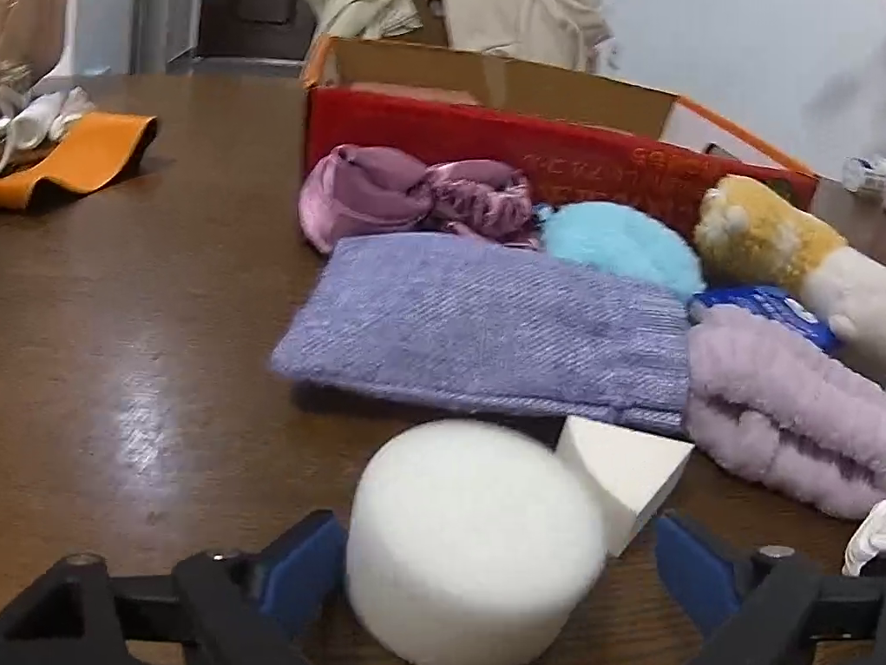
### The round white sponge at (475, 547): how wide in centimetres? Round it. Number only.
5

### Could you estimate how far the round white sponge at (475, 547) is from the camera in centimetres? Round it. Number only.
13

